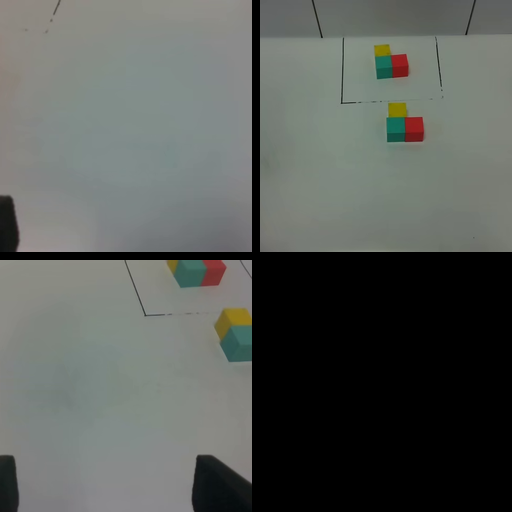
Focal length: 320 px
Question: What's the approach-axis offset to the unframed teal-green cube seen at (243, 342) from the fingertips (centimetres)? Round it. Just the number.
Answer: 34

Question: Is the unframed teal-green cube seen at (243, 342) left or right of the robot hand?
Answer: right

